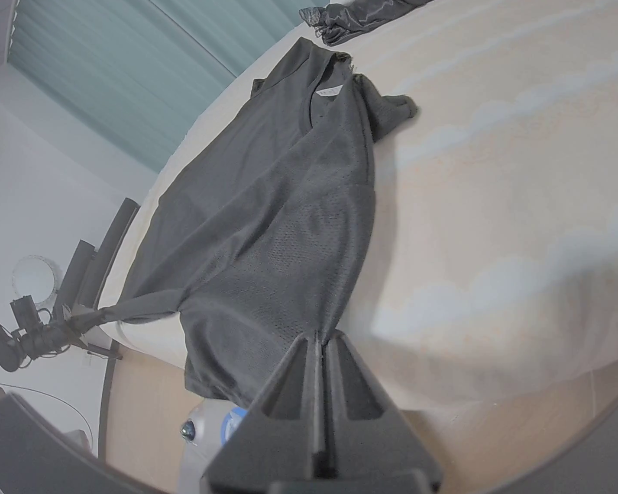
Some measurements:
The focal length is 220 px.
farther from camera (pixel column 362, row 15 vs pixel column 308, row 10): pixel column 308, row 10
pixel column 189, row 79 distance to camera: 1372 mm
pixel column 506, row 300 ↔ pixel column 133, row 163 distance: 3048 mm
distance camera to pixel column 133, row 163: 2068 mm
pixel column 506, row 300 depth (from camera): 62 mm
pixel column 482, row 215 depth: 74 mm
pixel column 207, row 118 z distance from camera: 826 mm
